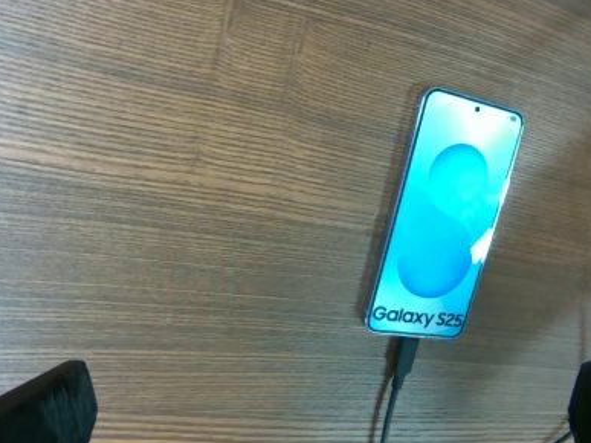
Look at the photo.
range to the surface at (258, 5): 23.7 centimetres.
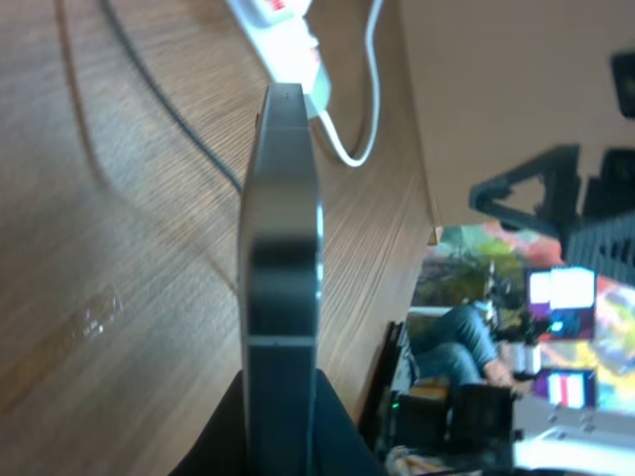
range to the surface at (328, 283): 45.2 centimetres.
